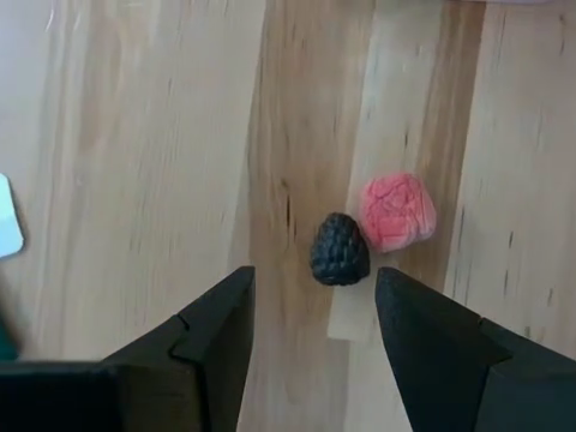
**What's the distance from my viewpoint to pixel (172, 232)?**
15.9 centimeters

**Please tell me the depth of pixel (271, 130) as seen from the camera.**
15.7 centimeters

**In this picture, how far from the camera is pixel (29, 345)?**
16.3 centimeters

**Relative to the camera, is pixel (35, 103) farther off than pixel (414, 180)?**
yes

**What's the camera depth reading for pixel (311, 413)?**
15.9 centimeters

**What distance is pixel (184, 301) from the camera at?**
16.0 centimeters

